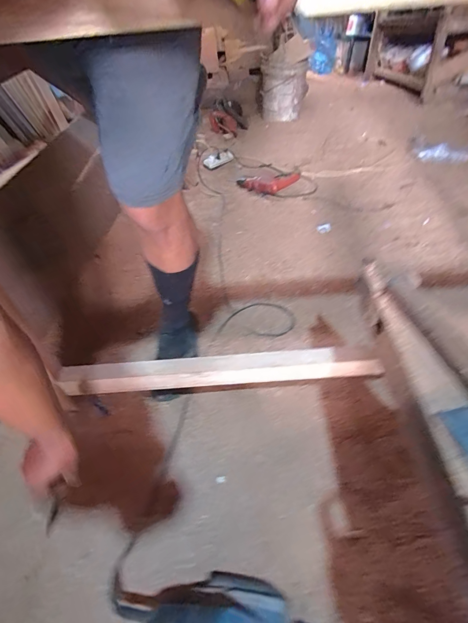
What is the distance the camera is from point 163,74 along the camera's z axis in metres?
0.417

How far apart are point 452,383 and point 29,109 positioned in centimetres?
193.1

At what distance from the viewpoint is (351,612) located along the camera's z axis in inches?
18.19

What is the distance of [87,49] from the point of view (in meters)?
0.412

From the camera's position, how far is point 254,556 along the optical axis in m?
0.545

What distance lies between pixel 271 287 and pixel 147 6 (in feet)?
2.679

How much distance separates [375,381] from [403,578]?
1.225ft

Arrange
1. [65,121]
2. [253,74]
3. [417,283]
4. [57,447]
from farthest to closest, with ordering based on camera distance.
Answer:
[253,74]
[65,121]
[417,283]
[57,447]

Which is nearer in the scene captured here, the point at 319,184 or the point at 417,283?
the point at 417,283

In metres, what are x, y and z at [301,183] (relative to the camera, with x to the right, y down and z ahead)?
(0.323, -0.612, 1.540)

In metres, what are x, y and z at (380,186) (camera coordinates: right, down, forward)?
(0.692, -0.594, 1.526)

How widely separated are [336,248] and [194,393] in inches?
30.64

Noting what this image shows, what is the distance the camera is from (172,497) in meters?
0.640

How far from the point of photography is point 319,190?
4.876ft

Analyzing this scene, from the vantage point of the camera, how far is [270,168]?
170.5 cm

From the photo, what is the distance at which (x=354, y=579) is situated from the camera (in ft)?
1.626

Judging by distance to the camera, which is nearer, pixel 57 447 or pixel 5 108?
pixel 57 447

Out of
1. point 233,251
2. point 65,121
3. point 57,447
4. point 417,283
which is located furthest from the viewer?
point 65,121

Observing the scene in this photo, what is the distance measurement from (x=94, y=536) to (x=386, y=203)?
1533 mm

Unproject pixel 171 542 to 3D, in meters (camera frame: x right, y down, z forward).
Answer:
(-0.112, 0.415, 0.577)

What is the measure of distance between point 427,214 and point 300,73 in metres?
1.469

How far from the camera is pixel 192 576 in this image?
53.5 centimetres

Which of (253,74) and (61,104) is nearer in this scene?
(61,104)
